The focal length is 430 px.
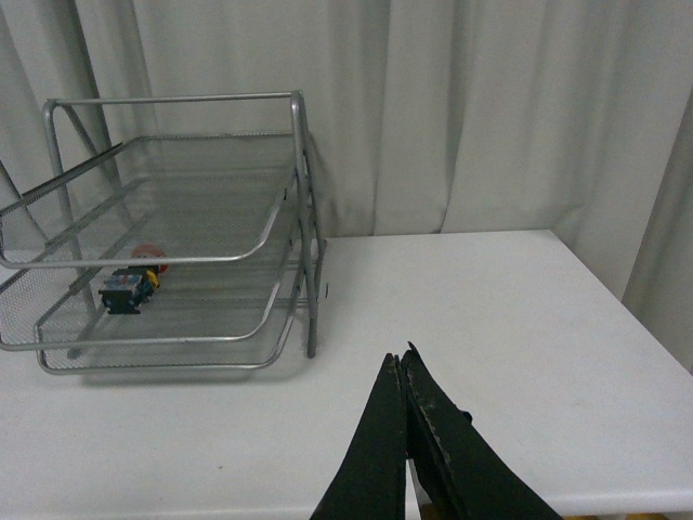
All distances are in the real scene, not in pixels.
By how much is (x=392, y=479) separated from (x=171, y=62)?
647mm

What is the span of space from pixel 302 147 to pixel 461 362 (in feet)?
0.98

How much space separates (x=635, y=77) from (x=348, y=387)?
22.12 inches

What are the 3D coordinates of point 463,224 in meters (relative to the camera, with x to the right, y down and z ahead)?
(0.198, -0.069, 0.731)

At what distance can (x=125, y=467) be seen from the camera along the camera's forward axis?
379 millimetres

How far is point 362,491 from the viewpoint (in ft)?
0.20

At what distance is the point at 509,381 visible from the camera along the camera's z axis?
45.2 centimetres

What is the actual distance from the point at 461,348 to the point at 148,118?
53.0 cm

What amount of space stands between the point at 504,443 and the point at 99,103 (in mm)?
620

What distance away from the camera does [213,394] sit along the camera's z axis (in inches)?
17.63

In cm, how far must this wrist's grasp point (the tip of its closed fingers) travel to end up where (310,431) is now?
33.5

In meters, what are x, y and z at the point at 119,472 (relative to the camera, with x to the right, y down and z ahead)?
(-0.200, 0.182, 0.375)

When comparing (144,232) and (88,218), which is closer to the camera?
(88,218)

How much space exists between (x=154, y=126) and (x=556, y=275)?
0.62m

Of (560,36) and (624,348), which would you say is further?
(560,36)

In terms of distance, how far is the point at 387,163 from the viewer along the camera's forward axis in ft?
2.18

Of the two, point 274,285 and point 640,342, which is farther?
point 640,342

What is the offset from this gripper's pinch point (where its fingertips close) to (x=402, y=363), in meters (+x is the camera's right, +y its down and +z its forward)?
(0.004, -0.001, -0.006)

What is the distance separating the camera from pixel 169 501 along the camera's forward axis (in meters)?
0.35

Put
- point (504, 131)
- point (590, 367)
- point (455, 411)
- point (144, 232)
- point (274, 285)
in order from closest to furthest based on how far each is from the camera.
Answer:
point (455, 411), point (274, 285), point (590, 367), point (144, 232), point (504, 131)

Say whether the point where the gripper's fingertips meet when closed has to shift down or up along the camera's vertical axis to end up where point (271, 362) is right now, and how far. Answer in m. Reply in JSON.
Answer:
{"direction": "down", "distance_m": 0.072}

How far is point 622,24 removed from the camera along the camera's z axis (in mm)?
563

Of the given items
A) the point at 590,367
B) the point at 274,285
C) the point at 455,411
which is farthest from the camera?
the point at 590,367

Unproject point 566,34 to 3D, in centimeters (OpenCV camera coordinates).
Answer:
(28.9, -30.4, 56.2)

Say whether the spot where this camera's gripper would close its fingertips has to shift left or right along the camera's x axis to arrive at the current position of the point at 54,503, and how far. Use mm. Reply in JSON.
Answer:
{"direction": "left", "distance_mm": 250}

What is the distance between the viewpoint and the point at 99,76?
58.3 cm

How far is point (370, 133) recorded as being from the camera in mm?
643
